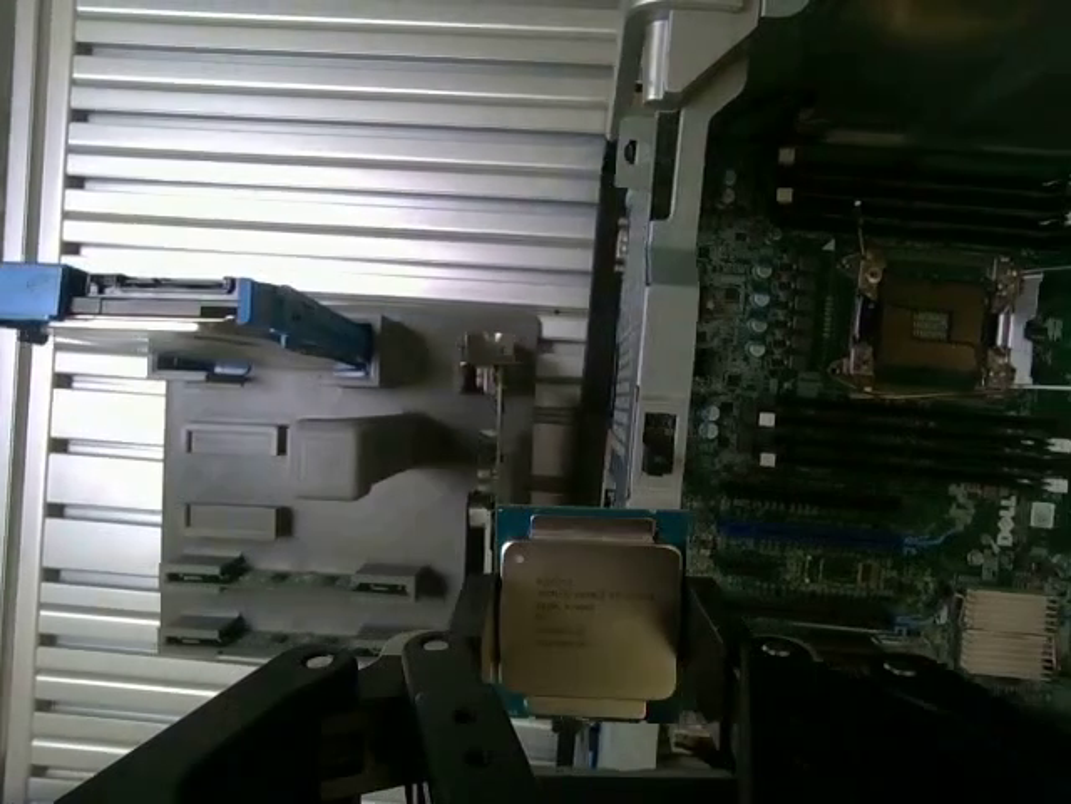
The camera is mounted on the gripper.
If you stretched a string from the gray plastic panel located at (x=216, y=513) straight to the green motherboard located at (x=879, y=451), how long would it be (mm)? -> approx. 369 mm
